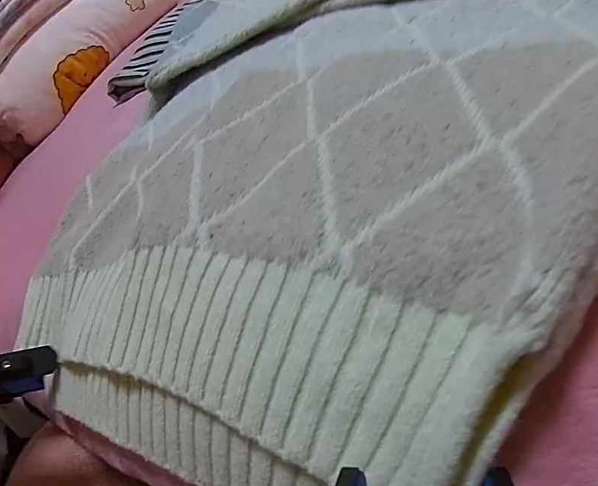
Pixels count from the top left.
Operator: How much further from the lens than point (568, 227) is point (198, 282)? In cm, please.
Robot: 8.3 centimetres.
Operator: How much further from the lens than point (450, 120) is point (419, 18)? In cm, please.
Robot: 8.4 centimetres.
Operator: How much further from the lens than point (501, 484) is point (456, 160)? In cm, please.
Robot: 6.7 centimetres.
